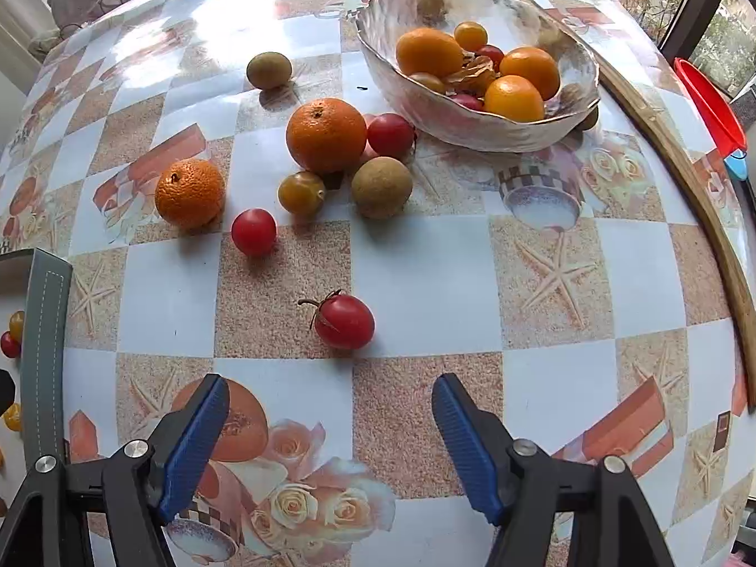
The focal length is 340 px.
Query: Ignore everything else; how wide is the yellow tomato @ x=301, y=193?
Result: 0.8 inches.
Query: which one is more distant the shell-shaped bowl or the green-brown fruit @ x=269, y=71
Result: The green-brown fruit.
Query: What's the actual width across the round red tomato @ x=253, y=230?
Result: 0.8 inches.
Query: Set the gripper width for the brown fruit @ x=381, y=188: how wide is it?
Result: 1.0 inches.
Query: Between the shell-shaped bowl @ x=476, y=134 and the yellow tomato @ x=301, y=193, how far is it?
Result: 3.2 inches.
